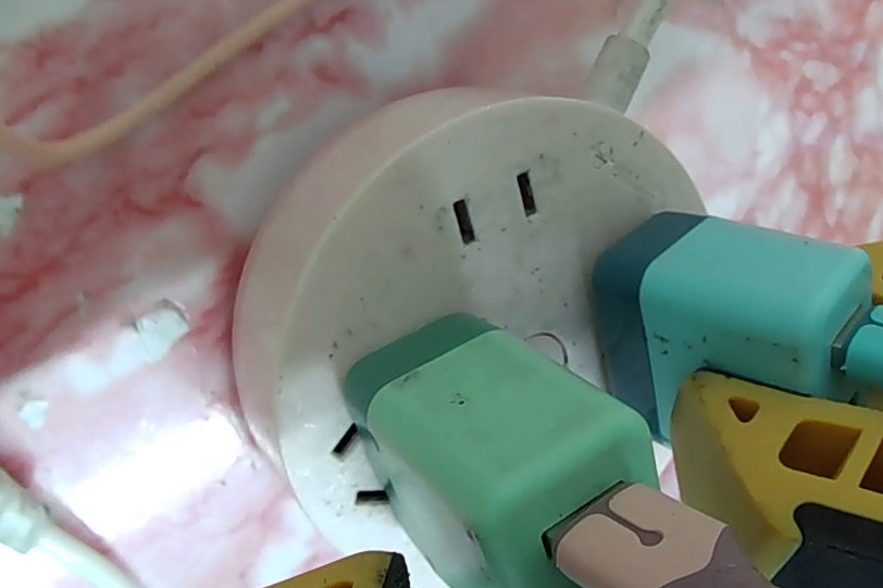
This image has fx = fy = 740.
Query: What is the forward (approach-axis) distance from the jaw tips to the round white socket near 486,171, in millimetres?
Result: Something like 47mm.
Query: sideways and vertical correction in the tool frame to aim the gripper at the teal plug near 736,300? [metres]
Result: To center the teal plug near 736,300 on the tool axis, the gripper moves 0.041m to the right and 0.022m up.
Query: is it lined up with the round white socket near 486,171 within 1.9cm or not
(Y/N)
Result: N
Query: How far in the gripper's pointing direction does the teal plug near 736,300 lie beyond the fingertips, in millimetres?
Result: Around 28mm forward.
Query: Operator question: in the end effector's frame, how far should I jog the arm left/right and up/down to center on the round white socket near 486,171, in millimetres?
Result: To line the gripper up with the round white socket near 486,171 in its own frame, it should move 4mm to the right and 36mm up.
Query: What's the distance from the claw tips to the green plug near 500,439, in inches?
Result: The fingertips are 0.8in from the green plug near 500,439.
